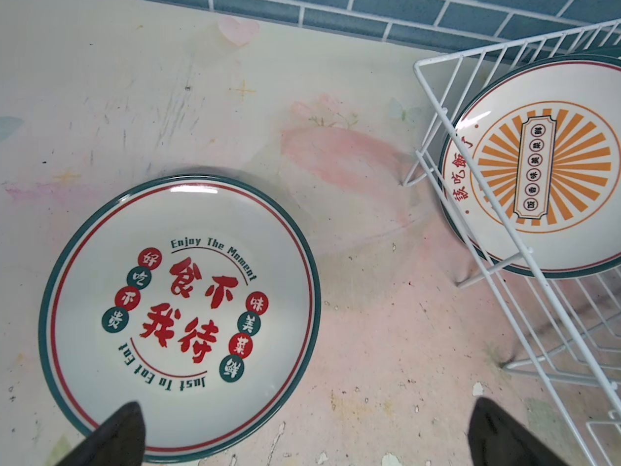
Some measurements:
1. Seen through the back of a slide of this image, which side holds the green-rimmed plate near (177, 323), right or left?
right
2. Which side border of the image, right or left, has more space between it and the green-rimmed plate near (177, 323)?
right
